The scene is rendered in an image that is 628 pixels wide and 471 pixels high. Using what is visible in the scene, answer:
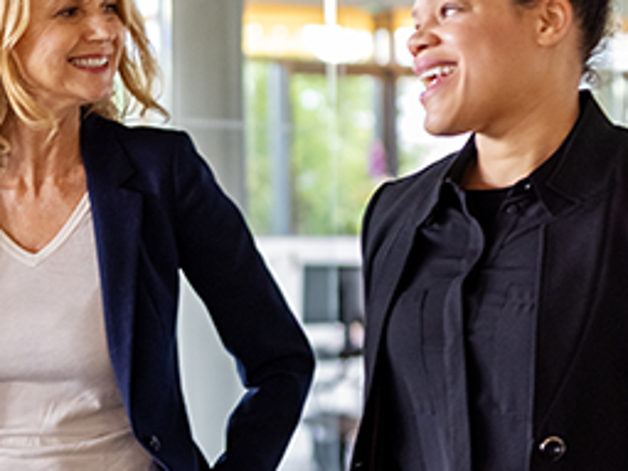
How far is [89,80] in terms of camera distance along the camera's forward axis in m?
2.07

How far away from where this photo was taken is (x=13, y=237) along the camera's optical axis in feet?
6.81

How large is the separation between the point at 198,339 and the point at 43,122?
10.6 feet

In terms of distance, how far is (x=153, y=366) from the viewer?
201 cm

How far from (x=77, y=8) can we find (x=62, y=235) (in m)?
0.30

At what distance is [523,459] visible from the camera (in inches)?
60.9

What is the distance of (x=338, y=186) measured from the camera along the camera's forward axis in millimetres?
5725

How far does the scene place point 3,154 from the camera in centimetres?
209

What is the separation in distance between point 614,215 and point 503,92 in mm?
176

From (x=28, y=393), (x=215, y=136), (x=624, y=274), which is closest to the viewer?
(x=624, y=274)

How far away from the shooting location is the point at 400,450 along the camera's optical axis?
1641mm

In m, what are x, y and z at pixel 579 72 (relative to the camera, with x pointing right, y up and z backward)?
(0.29, 0.18, -1.69)

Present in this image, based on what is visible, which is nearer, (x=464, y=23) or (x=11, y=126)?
(x=464, y=23)

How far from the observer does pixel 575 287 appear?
5.10 ft

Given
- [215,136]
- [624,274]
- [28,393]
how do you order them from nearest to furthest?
[624,274] < [28,393] < [215,136]

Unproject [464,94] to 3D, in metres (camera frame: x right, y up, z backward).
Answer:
(0.16, 0.15, -1.63)

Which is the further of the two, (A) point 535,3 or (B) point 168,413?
(B) point 168,413

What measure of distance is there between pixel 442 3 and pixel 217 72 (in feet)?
12.0

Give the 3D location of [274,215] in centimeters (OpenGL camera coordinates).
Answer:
(-14, 7, -569)

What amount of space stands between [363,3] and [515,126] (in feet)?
13.6

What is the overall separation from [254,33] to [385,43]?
0.75 metres

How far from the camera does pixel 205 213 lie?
2.14 metres

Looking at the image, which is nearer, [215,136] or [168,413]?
[168,413]
